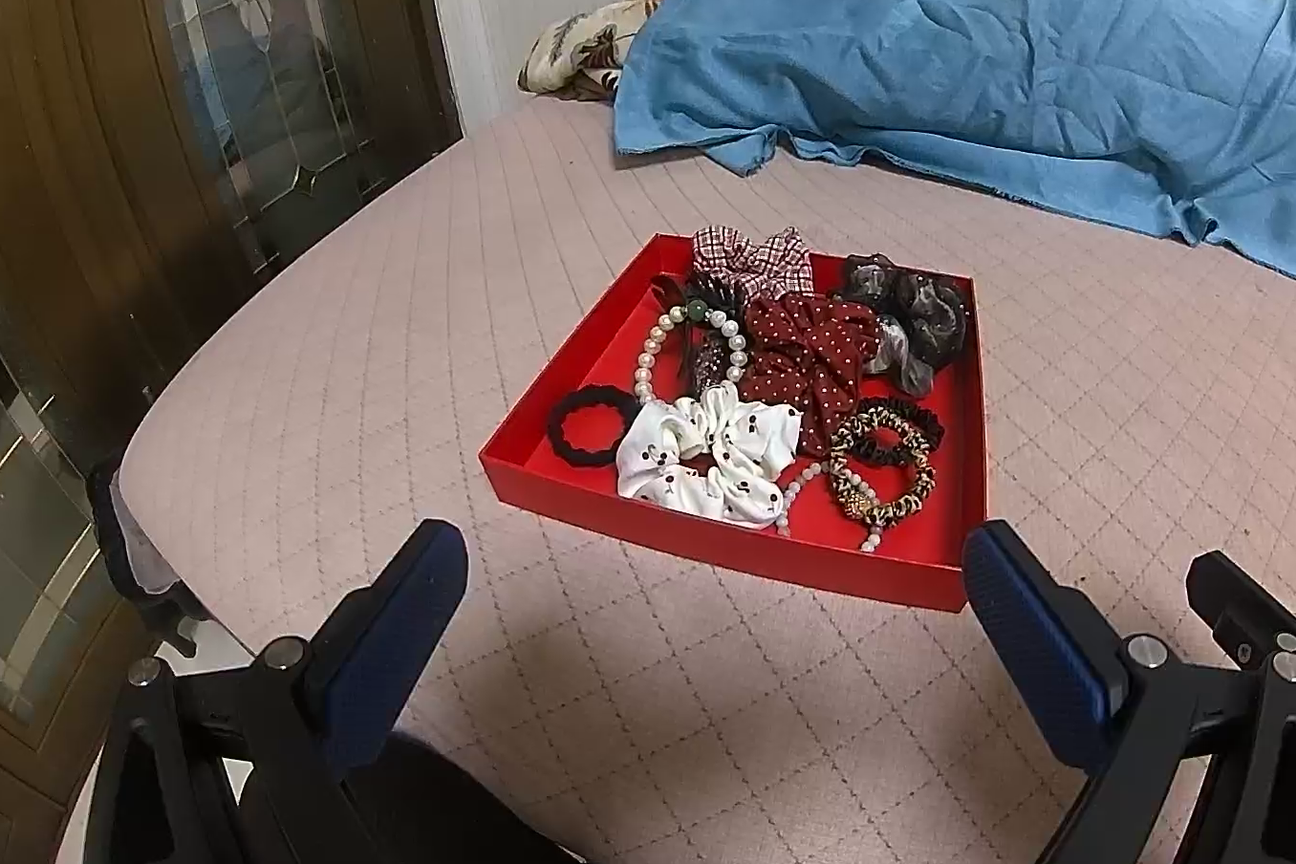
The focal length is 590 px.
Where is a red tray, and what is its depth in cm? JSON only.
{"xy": [916, 566], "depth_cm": 21.6}
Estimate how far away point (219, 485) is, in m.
0.299
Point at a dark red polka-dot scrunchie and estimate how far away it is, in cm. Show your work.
Location: (810, 346)
Endpoints: (751, 361), (858, 384)
Apparent size = √((858 - 751)² + (384 - 361)²) = 109 px
Real size ≈ 6.0 cm
Distance from the camera = focal length × real size / apparent size = 590 × 6.0 / 109 = 32.5 cm
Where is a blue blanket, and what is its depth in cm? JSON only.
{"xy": [1096, 56], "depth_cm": 48.0}
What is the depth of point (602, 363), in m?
0.369
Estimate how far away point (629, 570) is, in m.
0.258
